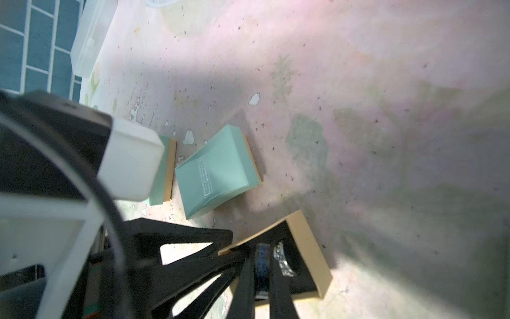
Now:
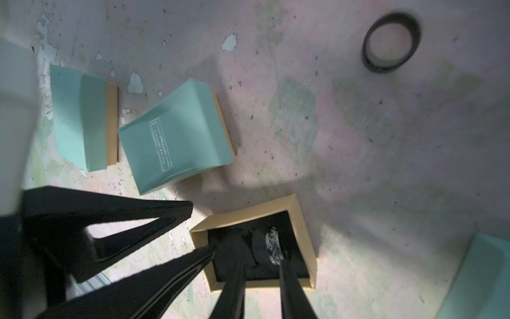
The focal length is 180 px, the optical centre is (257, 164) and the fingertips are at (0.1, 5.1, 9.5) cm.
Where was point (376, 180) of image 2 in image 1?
[387, 188]
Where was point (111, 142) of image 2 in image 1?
[168, 181]
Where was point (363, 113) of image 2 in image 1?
[363, 132]
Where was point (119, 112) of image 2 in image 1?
[175, 159]
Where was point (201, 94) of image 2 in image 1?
[234, 134]
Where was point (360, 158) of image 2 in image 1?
[368, 169]
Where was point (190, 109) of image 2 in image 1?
[226, 145]
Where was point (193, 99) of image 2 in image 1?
[229, 138]
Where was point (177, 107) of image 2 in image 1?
[217, 145]
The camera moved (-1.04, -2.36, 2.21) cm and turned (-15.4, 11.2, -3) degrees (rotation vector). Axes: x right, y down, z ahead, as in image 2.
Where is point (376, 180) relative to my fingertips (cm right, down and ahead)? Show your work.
Match in image 1: (387, 188)
Lens distortion: small
Without the rotation = (387, 188) rotated by (15.4, -11.2, 3) degrees = (339, 144)
Parallax in x = 339 - 376 = -37 px
Pixels from centre = 339 - 257 = 82 px
Depth = (focal length · move right - pixels from centre · move ahead) / parallax = (180 · (-1.04) - 82 · 2.21) / (-37) = (-187.2 - 181.22) / (-37) = -368.42 / (-37) = 10.0 cm
Right of the camera = (x - centre x) · depth / focal length = (376 - 257) · 10.0 / 180 = 6.6 cm
Down from the camera = (y - centre y) · depth / focal length = (180 - 164) · 10.0 / 180 = 0.9 cm
Offset = (right, down, depth) - fingertips = (6.6, 0.9, 10.0) - (0.1, 5.1, 9.5) = (6.5, -4.2, 0.5) cm
Between the fingers? no
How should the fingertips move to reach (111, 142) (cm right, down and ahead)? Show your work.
Match in image 1: (168, 181)
Lens distortion: small, but non-square pixels can throw off triangulation
Depth ≈ 17.9 cm
Right of the camera = (x - centre x) · depth / focal length = (111 - 257) · 17.9 / 180 = -14.5 cm
Down from the camera = (y - centre y) · depth / focal length = (142 - 164) · 17.9 / 180 = -2.2 cm
Offset = (right, down, depth) - fingertips = (-14.5, -2.2, 17.9) - (0.1, 5.1, 9.5) = (-14.6, -7.3, 8.4) cm
Between the fingers? no
